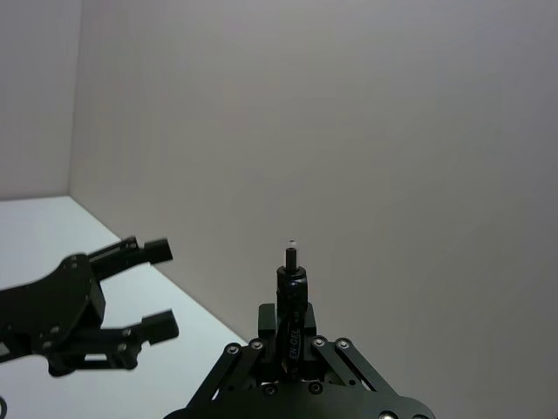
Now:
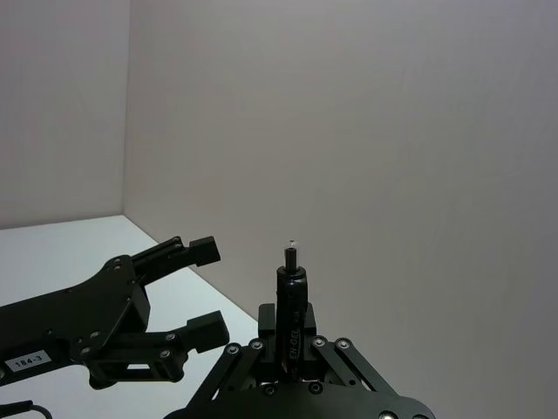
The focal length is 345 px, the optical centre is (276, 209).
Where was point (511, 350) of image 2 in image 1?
[418, 340]
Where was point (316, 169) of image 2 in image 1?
[266, 172]
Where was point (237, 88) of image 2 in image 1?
[196, 85]
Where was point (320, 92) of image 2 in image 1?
[274, 100]
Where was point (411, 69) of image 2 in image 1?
[355, 92]
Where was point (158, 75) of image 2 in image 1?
[114, 58]
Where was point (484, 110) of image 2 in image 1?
[412, 137]
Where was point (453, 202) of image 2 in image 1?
[382, 214]
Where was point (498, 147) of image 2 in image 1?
[420, 170]
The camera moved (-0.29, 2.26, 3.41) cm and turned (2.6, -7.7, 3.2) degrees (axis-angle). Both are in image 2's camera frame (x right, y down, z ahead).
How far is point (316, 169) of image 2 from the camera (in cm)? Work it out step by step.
Match in image 1: (266, 172)
Lens distortion: small
Corrected for the turn = (266, 172) rotated by (-2.6, 7.7, -3.2) degrees = (311, 187)
Shift in y = 187 − 169 = 18 px
Pixels from centre = 187 − 209 = -22 px
Depth = (focal length × move down − pixels from centre × move ahead) / shift = (345 × 2.26 − (-22) × 3.41) / 18 = (779.7 − (-75.02)) / 18 = 854.72 / 18 = 47.5 cm
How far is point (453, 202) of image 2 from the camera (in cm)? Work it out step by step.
Match in image 1: (382, 214)
Lens distortion: small
Corrected for the turn = (382, 214) rotated by (-2.6, 7.7, -3.2) degrees = (436, 223)
Shift in y = 223 − 202 = 21 px
Pixels from centre = 223 − 209 = 14 px
Depth = (focal length × move down − pixels from centre × move ahead) / shift = (345 × 2.26 − 14 × 3.41) / 21 = (779.7 − 47.74) / 21 = 731.96 / 21 = 34.9 cm
